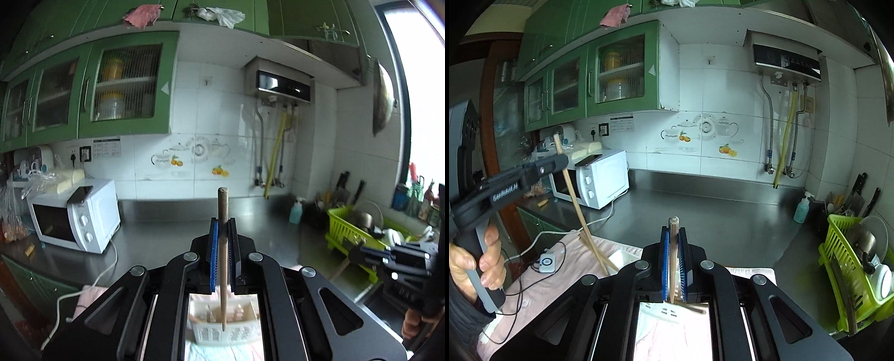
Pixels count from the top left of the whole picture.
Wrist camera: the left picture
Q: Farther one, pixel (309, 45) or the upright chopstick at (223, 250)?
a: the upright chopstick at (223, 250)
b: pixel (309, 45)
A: b
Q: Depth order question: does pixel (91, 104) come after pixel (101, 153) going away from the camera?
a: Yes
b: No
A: b
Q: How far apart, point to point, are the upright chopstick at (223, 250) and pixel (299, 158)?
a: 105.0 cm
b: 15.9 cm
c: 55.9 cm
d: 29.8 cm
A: a
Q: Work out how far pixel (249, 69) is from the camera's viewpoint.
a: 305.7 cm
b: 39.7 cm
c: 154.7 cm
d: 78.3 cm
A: d
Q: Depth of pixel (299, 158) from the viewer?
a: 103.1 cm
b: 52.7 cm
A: a
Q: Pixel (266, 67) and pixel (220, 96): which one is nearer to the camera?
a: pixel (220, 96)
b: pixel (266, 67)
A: b
